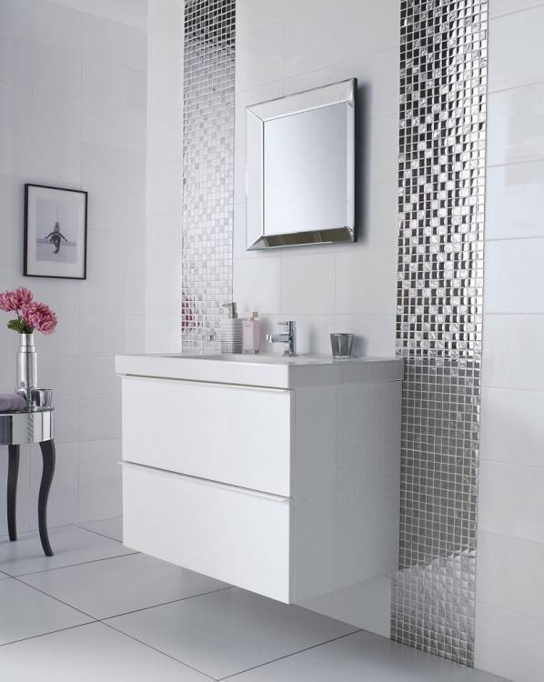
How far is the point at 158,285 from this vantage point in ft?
11.5

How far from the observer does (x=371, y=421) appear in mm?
2408

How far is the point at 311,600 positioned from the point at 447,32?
1.96m

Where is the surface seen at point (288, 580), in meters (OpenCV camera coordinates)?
(0.05, 0.67, 2.19)

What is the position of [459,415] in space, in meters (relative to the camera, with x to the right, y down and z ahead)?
(0.57, 0.22, 2.36)

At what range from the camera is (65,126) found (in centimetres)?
396

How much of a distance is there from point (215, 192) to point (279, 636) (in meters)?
1.72

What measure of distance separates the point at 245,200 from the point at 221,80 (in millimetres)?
527

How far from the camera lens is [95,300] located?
13.4 feet

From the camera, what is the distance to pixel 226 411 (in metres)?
2.36

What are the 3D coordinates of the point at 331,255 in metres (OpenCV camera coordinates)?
(0.21, -0.30, 2.75)

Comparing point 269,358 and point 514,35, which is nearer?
point 514,35

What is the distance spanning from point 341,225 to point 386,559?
3.62 feet

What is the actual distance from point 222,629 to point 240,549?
0.45m

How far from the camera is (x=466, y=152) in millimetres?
2332

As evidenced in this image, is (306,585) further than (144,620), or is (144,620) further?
(144,620)

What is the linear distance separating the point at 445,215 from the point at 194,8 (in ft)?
5.30

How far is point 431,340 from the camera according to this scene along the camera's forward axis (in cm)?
244

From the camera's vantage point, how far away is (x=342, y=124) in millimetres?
2637

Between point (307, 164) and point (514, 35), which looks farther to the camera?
point (307, 164)

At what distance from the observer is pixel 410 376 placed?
2.50 meters
